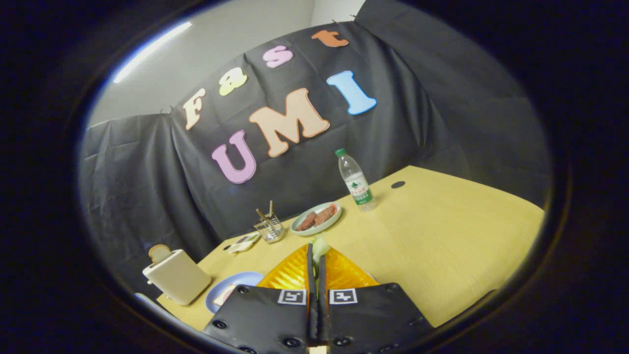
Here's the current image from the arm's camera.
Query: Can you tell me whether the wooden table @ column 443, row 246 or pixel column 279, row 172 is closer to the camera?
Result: The wooden table @ column 443, row 246.
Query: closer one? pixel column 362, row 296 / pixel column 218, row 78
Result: Pixel column 362, row 296.
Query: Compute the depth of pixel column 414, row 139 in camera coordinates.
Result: 73.8 cm.
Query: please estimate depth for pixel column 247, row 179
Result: 95.6 cm.
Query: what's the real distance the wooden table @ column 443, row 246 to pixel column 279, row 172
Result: 87.6 cm.
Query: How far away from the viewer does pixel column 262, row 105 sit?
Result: 84.7 cm.
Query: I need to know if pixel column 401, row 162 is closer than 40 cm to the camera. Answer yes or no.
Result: No.
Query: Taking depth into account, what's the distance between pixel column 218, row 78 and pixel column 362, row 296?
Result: 153.8 cm.
